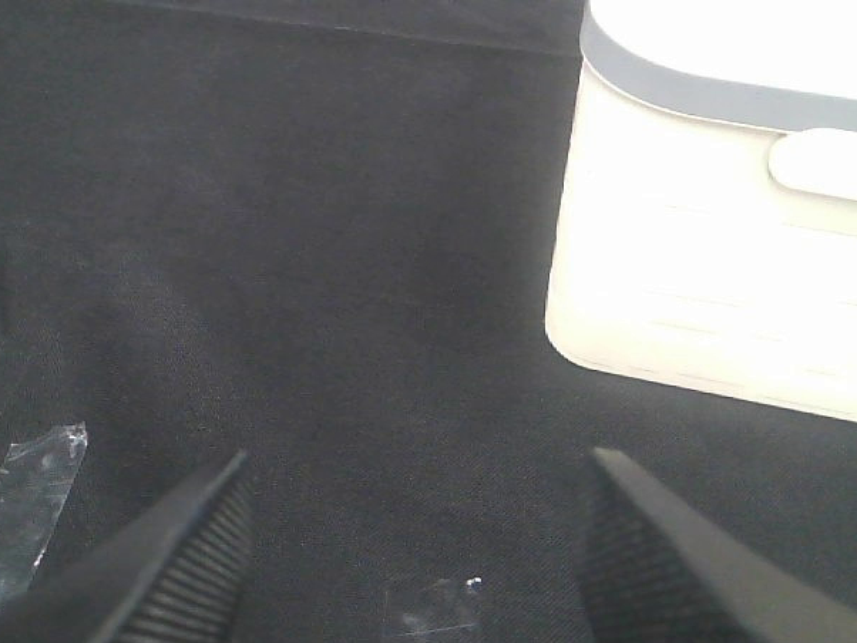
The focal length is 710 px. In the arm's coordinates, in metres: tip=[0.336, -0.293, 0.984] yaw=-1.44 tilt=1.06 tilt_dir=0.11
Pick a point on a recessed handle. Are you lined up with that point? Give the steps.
Recessed handle: pixel (830, 162)
Going straight down, the gripper lands: below the picture
Gap right in the picture ~ 0.162 m
Gap up in the picture ~ 0.165 m
Picture right, in the arm's axes = (cos(yaw), sin(yaw)) = (cos(-1.44), sin(-1.44)) = (0.130, -0.991)
Picture up, in the arm's axes = (-sin(yaw), cos(yaw)) = (0.991, 0.130)
Move = gap right * picture right + gap up * picture up = 0.162 * (0.130, -0.991) + 0.165 * (0.991, 0.130) = (0.185, -0.139) m
New position = tip + move = (0.336, -0.293) + (0.185, -0.139) = (0.521, -0.432) m
Distance to move = sqrt(0.185**2 + (-0.139)**2) = 0.231 m
Lined up (within 0.02 m)? 0.231 >= 0.02, so no
